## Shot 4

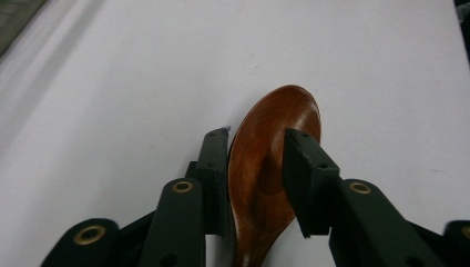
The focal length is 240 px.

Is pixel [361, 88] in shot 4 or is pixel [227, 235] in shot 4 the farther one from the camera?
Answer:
pixel [361, 88] in shot 4
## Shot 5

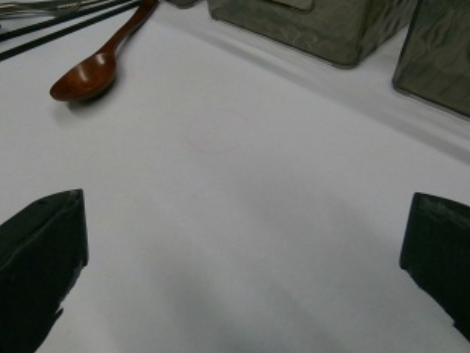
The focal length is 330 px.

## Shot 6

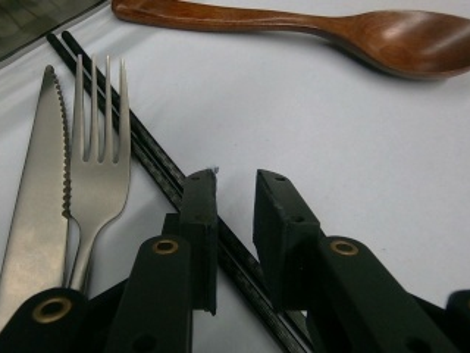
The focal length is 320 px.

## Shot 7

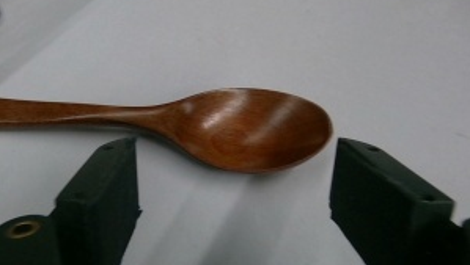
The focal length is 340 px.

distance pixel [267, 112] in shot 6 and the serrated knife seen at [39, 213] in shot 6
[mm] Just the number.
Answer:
107
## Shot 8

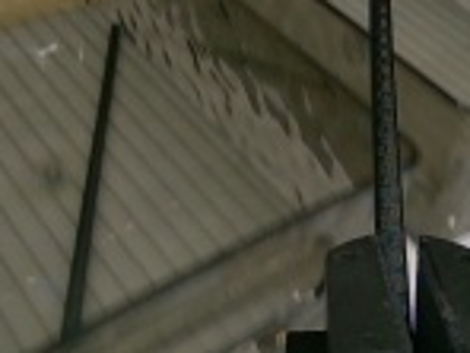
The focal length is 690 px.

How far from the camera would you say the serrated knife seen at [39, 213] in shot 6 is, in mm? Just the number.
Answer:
114
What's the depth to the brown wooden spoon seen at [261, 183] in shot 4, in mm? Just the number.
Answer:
93
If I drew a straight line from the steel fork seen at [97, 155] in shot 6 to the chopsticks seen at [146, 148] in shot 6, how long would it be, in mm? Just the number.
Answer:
21
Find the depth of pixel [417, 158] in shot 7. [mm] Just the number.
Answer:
174
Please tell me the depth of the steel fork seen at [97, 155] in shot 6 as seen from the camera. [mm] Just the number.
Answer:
130
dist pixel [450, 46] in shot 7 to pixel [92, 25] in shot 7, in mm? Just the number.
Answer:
215
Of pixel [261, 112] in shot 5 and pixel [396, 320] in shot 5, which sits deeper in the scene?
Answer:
pixel [261, 112] in shot 5
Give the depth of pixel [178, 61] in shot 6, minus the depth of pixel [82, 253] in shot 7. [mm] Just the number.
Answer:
94
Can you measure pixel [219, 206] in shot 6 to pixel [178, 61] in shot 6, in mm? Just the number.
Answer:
77
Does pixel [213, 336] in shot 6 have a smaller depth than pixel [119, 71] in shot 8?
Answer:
Yes
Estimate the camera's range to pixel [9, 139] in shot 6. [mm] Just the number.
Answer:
129
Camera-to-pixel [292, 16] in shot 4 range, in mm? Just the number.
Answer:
164
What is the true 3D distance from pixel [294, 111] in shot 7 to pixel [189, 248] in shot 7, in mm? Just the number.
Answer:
73
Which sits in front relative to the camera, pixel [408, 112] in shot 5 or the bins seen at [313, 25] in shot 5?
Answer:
pixel [408, 112] in shot 5
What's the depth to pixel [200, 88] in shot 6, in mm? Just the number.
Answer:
153
